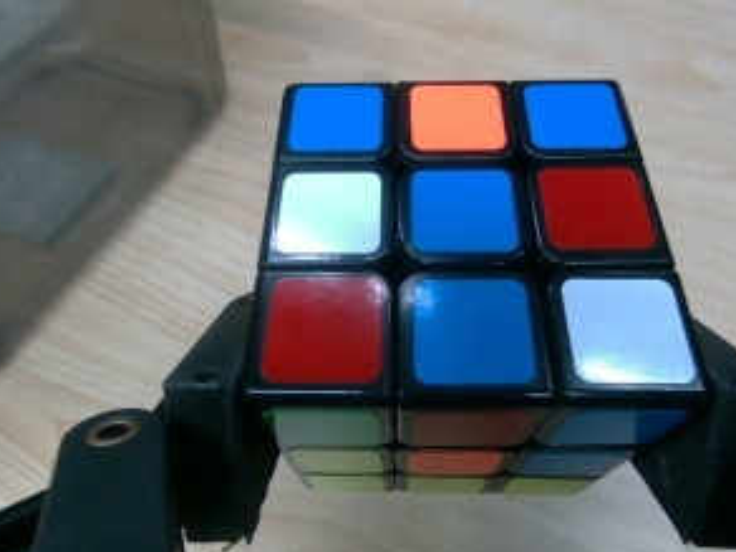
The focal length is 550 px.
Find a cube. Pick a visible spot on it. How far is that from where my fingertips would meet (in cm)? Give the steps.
Where the fingertips would meet: pixel (435, 334), depth: about 11.2 cm
Cube: pixel (470, 253), depth: about 7.8 cm
Forward = object depth - fingertip depth = 7.8 - 11.2 = -3.4 cm
Right of the fingertips: about 0.2 cm
Down from the fingertips: about -1.3 cm
Total distance = sqrt(forward^2 + right^2 + down^2) = sqrt((-3.4)^2 + 0.2^2 + (-1.3)^2) = 3.6 cm
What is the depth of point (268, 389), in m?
0.07
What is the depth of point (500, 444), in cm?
8.1
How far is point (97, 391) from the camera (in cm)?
19.7
